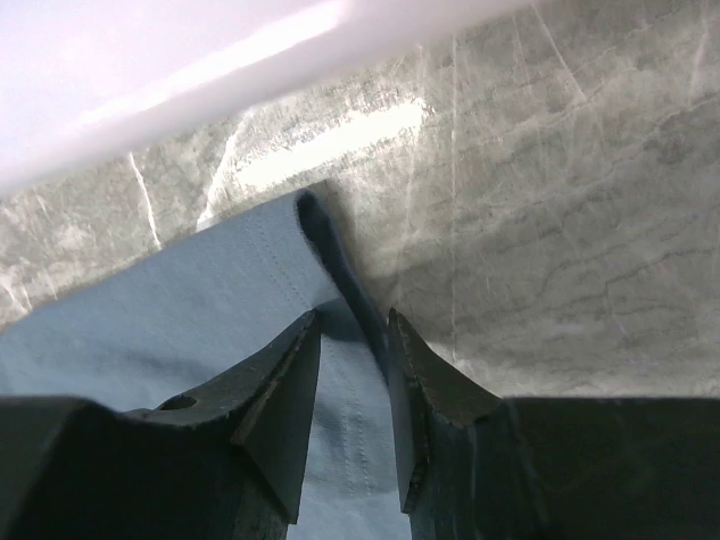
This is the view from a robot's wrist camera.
<question>Compute the depth of the shirt located at [165, 327] in camera coordinates. Measure in metres.</question>
<answer>0.195</answer>
<question>How far is pixel [209, 140] located from the shirt located at [165, 327] in metres?</question>
<answer>0.088</answer>
<question>camera distance: pixel [360, 288] less than pixel [64, 102]?</question>
<answer>yep</answer>
